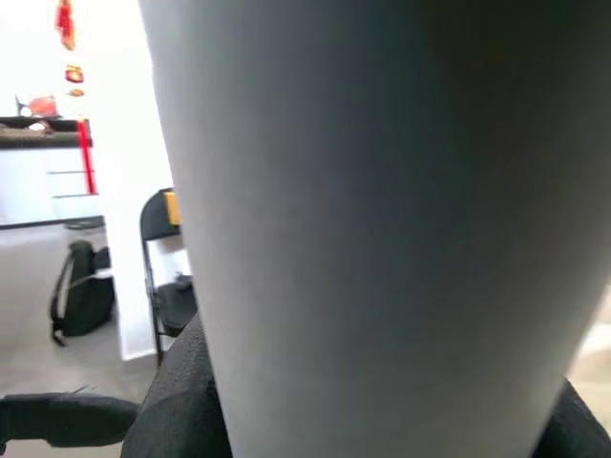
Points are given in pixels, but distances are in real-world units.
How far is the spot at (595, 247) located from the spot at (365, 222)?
Around 3.1 centimetres.

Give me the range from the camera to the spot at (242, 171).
It's roughly 4.6 centimetres from the lens.

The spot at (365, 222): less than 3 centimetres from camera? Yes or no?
no

